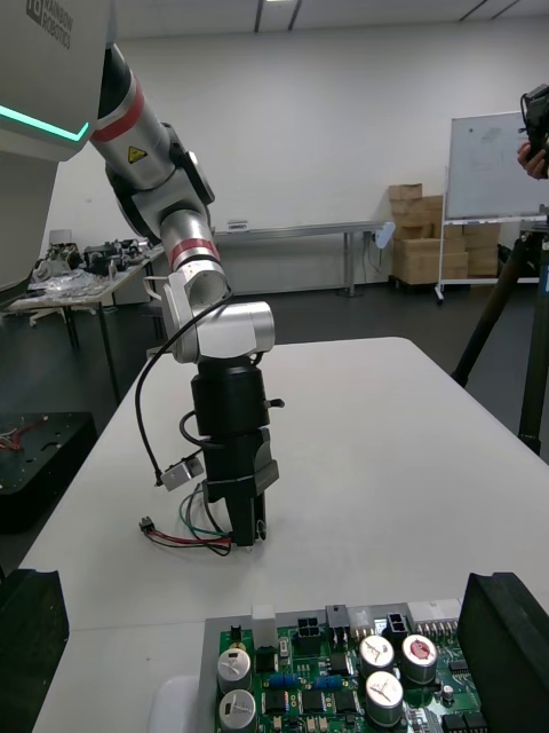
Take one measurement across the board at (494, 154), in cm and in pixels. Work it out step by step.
Real size ≈ 91.7 cm
Edge pixels: (493, 114), (497, 216)
Apparent size = √((497 - 493)² + (216 - 114)²) = 102 px
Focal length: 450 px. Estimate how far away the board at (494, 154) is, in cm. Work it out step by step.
Depth = focal length · real size / apparent size = 450 · 91.7 / 102 = 404.6 cm
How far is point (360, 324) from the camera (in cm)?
409.6
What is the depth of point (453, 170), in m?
4.365
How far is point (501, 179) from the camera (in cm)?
428.2
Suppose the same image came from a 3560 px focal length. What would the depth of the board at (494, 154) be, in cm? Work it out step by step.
Depth = focal length · real size / apparent size = 3560 · 91.7 / 102 = 3200.5 cm
